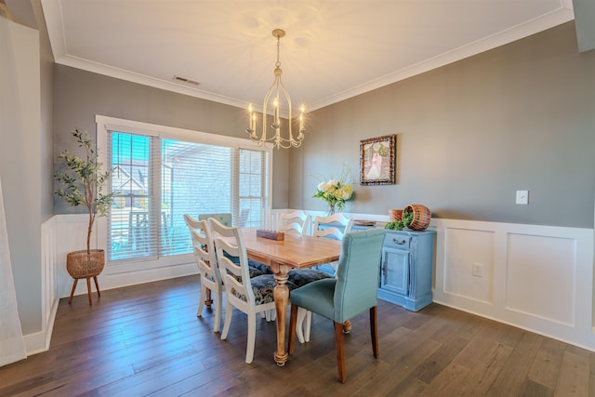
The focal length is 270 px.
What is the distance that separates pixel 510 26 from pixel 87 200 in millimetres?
4573

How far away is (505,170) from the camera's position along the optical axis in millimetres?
2623

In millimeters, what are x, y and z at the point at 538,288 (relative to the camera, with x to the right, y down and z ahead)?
(2144, 802, 2436)

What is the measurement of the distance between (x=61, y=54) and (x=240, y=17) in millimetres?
2177

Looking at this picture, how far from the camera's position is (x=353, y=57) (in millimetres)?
2994

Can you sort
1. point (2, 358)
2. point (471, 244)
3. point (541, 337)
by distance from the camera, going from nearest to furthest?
point (2, 358), point (541, 337), point (471, 244)

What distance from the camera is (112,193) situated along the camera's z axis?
3289mm

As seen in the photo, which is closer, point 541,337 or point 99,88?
point 541,337

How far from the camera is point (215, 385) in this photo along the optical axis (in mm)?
1719

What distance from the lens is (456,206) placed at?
2957mm

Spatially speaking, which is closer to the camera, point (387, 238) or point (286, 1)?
point (286, 1)

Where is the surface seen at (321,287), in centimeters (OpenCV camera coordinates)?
(18, 68, 209)

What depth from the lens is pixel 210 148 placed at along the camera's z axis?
422cm

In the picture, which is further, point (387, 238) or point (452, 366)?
point (387, 238)

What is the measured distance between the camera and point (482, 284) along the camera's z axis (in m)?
2.76

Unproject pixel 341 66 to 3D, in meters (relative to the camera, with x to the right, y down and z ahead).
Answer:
(0.52, -1.55, 3.21)

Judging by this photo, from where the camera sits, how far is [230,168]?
4.43 metres

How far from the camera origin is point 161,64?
3229 mm

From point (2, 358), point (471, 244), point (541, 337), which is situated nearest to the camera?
point (2, 358)

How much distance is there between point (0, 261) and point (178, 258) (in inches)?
85.3

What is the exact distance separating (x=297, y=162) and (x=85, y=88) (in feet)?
10.3

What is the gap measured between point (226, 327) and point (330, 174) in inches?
109

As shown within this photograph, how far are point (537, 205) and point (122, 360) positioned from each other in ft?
11.8
